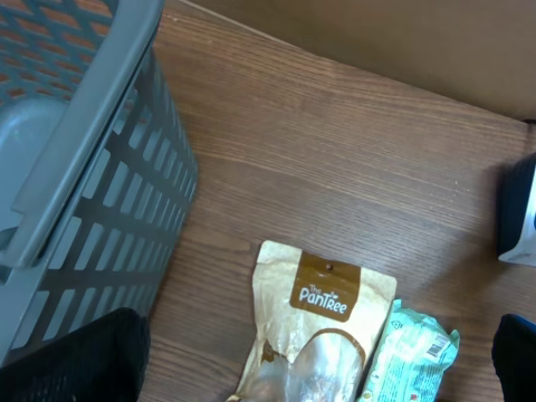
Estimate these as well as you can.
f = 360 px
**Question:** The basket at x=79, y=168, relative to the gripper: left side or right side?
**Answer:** Left.

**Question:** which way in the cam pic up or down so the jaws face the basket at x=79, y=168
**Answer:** Up.

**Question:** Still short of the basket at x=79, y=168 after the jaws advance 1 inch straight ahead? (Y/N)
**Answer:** Y.

